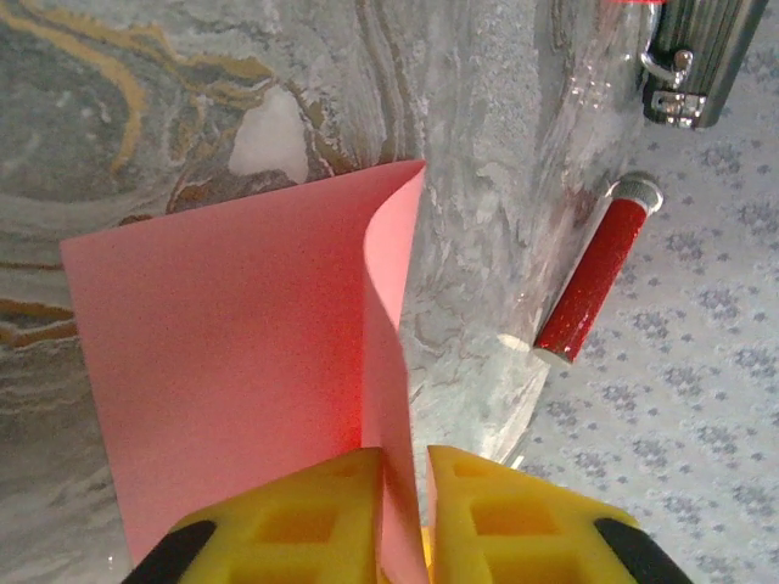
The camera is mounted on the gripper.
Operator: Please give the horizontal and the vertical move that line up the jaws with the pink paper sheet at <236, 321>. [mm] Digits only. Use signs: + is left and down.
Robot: [+35, -23]
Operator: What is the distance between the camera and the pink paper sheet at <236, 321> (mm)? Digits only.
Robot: 100
